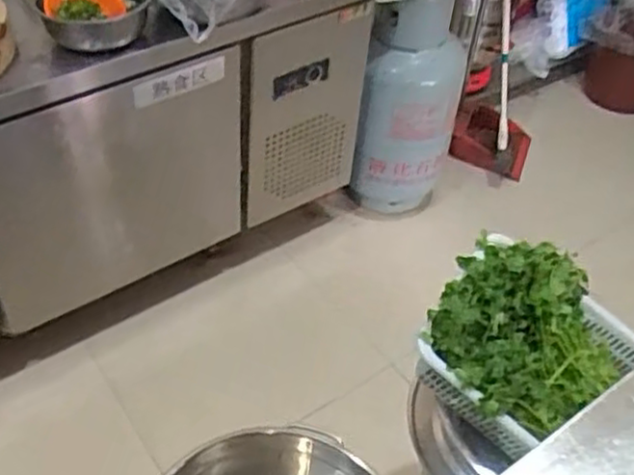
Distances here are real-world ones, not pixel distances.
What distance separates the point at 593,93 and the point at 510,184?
396mm

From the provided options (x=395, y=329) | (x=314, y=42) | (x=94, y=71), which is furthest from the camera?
(x=395, y=329)

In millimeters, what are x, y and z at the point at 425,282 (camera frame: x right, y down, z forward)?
(281, 117, 1940)

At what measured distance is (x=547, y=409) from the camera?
1106mm

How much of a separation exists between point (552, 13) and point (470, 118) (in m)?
0.36

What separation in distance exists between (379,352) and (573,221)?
0.74 metres

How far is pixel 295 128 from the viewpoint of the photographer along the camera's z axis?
175.6cm

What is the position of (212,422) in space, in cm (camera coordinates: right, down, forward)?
(-24.9, 43.7, 172.8)

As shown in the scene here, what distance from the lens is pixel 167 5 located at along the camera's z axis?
1.31 m

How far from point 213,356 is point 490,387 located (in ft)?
3.00

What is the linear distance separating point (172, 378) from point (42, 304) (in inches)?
27.17

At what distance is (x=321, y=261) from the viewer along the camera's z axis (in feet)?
6.56

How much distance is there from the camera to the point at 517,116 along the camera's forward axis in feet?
7.49

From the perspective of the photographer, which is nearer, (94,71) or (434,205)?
(94,71)

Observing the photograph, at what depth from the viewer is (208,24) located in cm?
130.9

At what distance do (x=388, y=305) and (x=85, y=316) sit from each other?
78.0 centimetres

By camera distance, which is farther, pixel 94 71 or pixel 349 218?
pixel 349 218

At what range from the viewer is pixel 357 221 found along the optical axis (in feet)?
6.87

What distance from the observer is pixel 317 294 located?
193.0 centimetres

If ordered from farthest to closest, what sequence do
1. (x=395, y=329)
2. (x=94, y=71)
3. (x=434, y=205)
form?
(x=434, y=205) → (x=395, y=329) → (x=94, y=71)

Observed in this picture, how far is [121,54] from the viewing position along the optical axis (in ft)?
3.99

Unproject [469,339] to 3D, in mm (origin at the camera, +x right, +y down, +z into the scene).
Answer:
(220, 147, 1091)

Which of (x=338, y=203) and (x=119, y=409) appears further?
(x=338, y=203)
